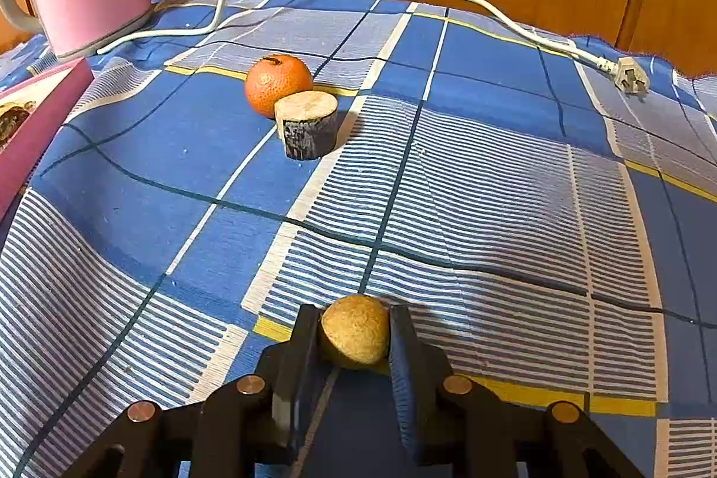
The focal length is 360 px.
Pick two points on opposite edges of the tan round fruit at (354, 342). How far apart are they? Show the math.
Actual size ≈ 2.4 cm
Edge pixels: (354, 294), (354, 369)
Apparent size = 369 - 294 = 75 px
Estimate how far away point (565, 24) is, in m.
0.314
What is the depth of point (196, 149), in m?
0.182
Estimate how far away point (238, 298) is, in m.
0.126
